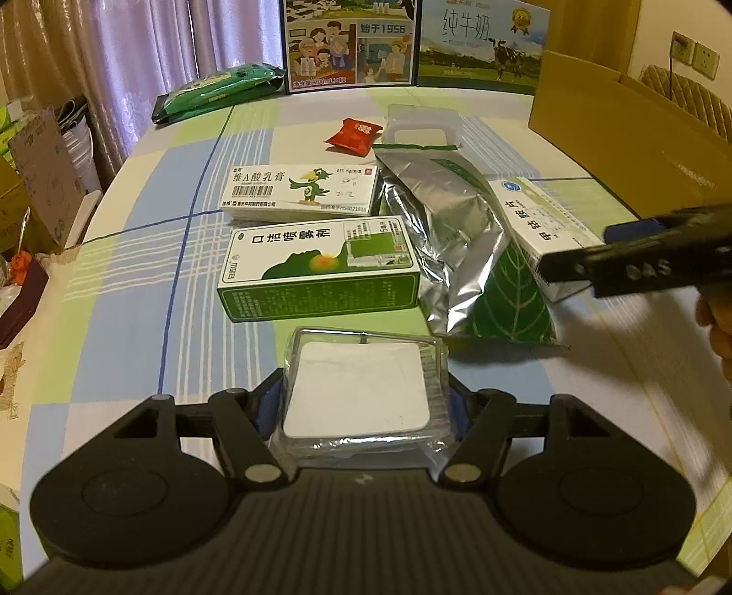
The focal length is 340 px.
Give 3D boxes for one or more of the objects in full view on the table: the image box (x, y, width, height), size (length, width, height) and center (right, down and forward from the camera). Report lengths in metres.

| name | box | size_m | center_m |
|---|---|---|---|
| green white medicine box | [218, 216, 202, 106] | [0.111, 0.055, 0.029] | [-0.029, -0.017, 0.206] |

